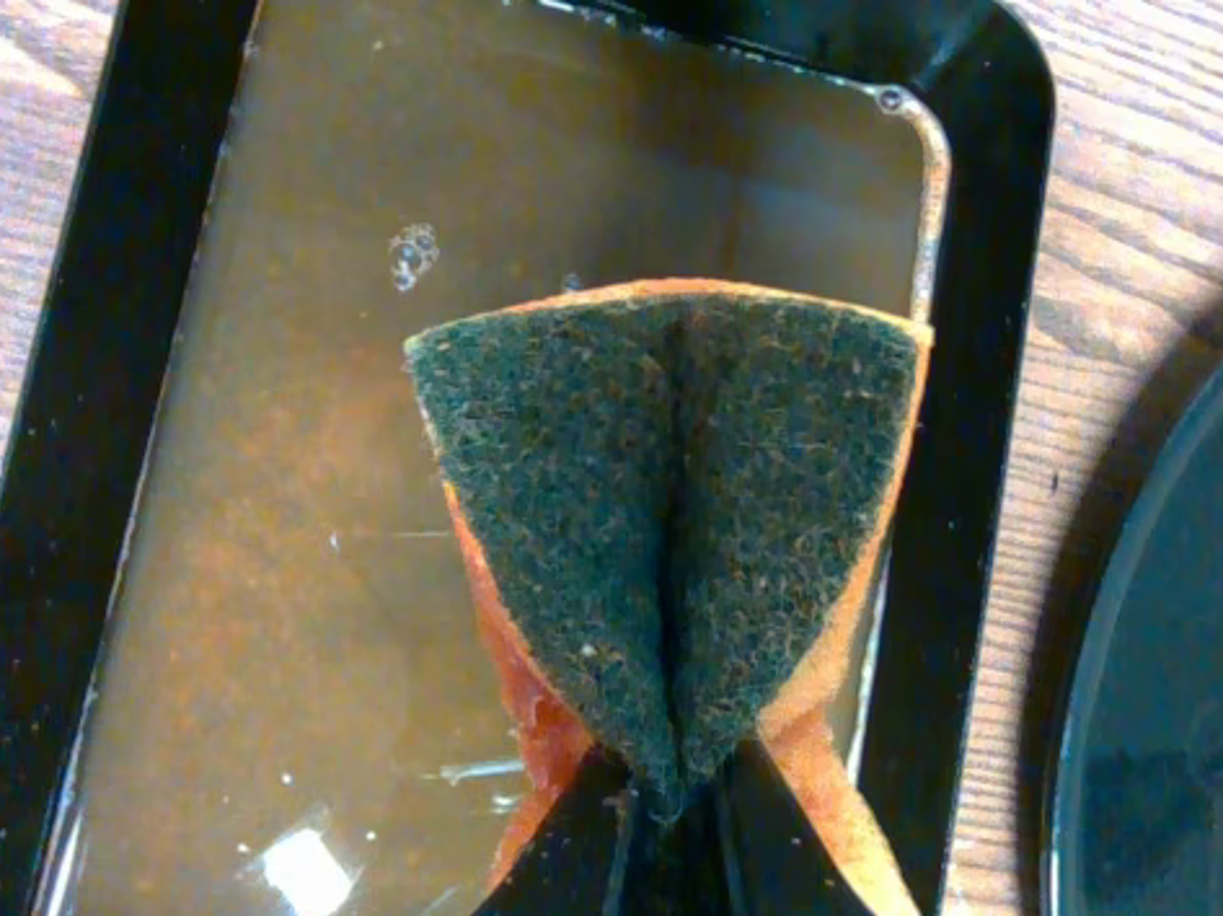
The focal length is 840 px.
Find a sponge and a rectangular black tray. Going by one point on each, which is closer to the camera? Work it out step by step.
Sponge: at (670, 417), depth: about 9.0 cm
Rectangular black tray: at (939, 47), depth: about 19.4 cm
Depths: 9.0 < 19.4
Closer to the camera: sponge
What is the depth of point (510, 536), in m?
0.085
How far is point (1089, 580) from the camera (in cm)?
22.3
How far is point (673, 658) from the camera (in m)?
0.084
